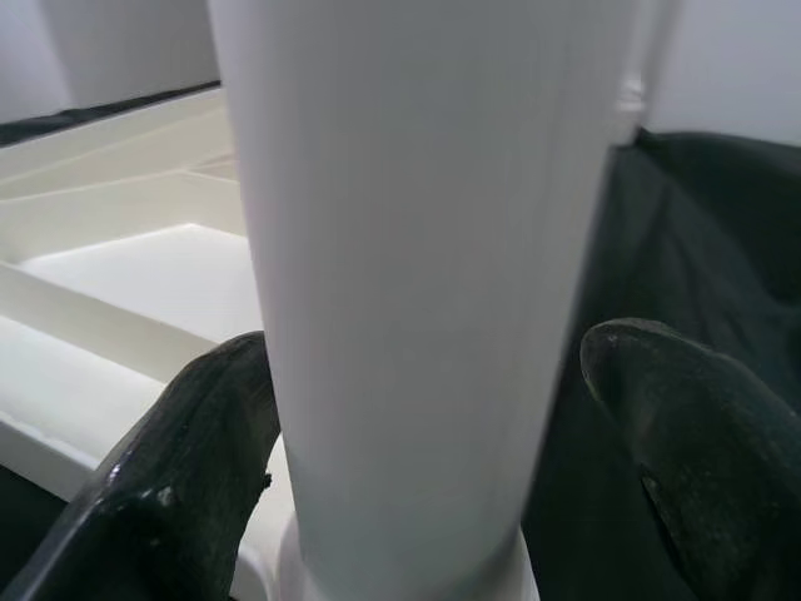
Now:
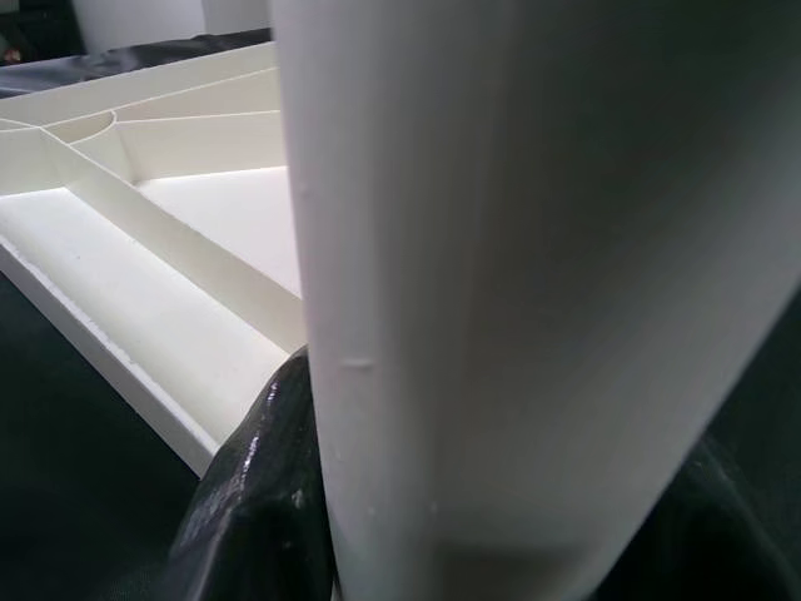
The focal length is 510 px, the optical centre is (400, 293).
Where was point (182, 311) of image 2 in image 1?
[48, 377]
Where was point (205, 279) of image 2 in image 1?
[72, 342]
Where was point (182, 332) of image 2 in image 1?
[49, 398]
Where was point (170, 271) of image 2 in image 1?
[34, 340]
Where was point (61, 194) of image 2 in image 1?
out of view
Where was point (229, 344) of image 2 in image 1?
[102, 401]
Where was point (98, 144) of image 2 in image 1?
out of view
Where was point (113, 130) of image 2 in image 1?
out of view
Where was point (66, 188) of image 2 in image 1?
out of view
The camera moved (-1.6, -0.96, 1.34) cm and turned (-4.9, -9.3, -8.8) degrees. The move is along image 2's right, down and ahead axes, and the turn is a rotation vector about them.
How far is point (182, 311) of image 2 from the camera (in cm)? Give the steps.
Same point in image 1: (48, 377)
Lens distortion: small
With the camera's turn undone = (48, 377) rotated by (4.9, 9.3, 8.8) degrees = (156, 284)
Parallax in y = 284 - 311 = -27 px
Pixels from centre = 284 - 293 = -9 px
Depth = (focal length · move down - pixels from centre · move ahead) / parallax = (510 · (-0.96) - (-9) · 1.34) / (-27) = (-489.6 - (-12.06)) / (-27) = -477.54 / (-27) = 17.7 cm
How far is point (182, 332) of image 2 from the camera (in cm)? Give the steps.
Same point in image 1: (49, 398)
Lens distortion: small
With the camera's turn undone = (49, 398) rotated by (4.9, 9.3, 8.8) degrees = (155, 303)
Parallax in y = 303 - 332 = -29 px
Pixels from centre = 303 - 293 = 10 px
Depth = (focal length · move down - pixels from centre · move ahead) / parallax = (510 · (-0.96) - 10 · 1.34) / (-29) = (-489.6 - 13.4) / (-29) = -503 / (-29) = 17.3 cm
